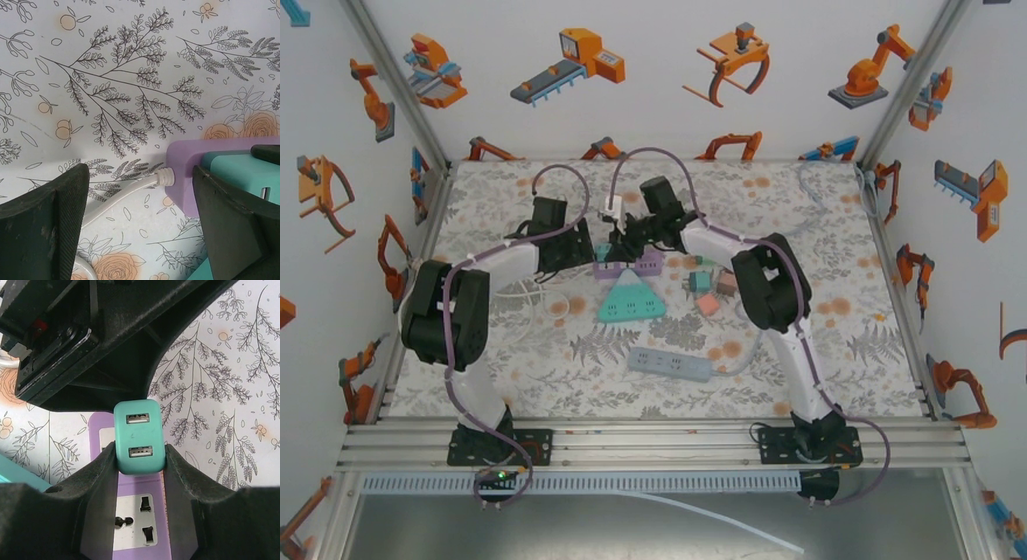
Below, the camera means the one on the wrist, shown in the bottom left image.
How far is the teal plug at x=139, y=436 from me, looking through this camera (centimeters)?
Roughly 12.1cm from the viewpoint.

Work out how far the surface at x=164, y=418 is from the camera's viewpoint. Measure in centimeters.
It's 20.3cm away.

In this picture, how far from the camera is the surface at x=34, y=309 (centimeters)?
It's 8.8cm away.

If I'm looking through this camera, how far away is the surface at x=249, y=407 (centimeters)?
About 20.4cm from the camera.

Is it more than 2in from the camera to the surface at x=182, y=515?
yes

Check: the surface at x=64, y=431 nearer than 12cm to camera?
no

